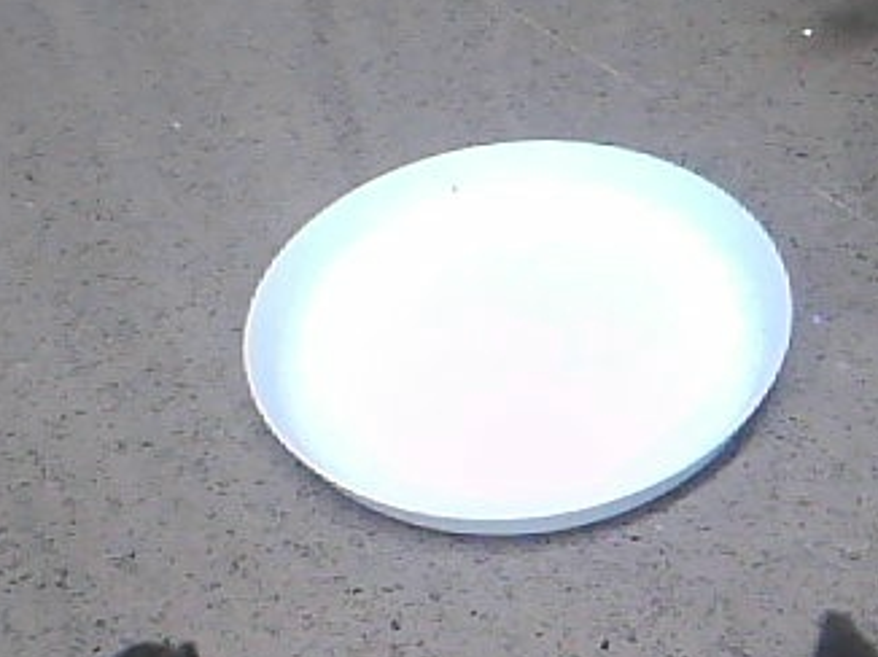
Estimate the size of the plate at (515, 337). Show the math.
Real size ≈ 18.1 cm
Edge pixels: (246, 337), (790, 337)
Apparent size = 790 − 246 = 544 px
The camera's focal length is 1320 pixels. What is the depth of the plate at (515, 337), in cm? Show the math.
Depth = focal length × real size / apparent size = 1320 × 18.1 / 544 = 43.9 cm
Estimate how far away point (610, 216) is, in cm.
49.3
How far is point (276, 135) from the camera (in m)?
0.56
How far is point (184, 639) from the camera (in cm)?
39.0
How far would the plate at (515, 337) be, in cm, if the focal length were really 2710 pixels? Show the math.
Depth = focal length × real size / apparent size = 2710 × 18.1 / 544 = 90.2 cm
